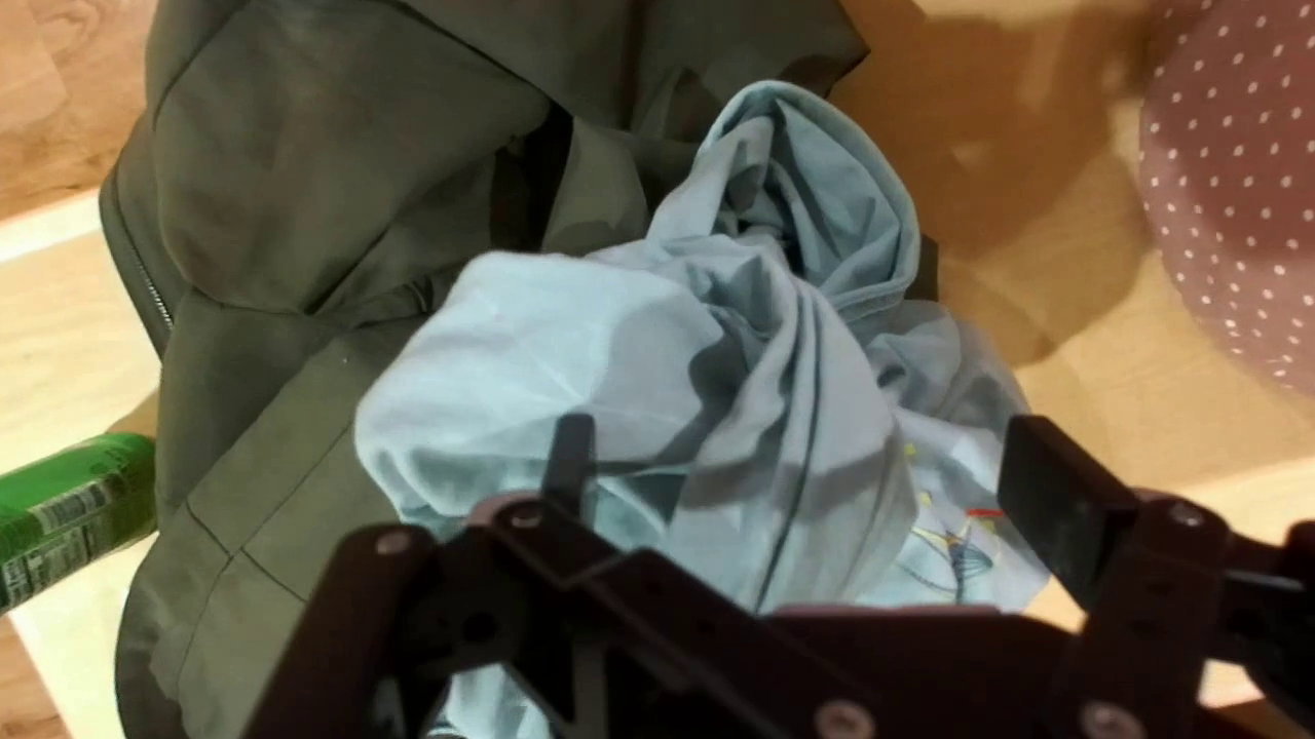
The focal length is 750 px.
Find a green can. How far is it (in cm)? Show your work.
Pixel: (76, 503)
Opposite edges: (39, 460), (94, 560)
Span in the image = √((94 - 39)² + (560 - 460)²) = 114 px
Real span ≈ 6.0 cm
Distance = focal length × real span / span in the image = 750 × 6.0 / 114 = 39.5 cm
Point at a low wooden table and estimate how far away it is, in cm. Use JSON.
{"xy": [1110, 422], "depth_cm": 42.9}
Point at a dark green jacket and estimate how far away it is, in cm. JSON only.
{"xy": [308, 258], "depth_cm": 28.1}
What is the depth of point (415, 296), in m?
0.290
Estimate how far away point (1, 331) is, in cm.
44.8
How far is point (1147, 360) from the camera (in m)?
0.421
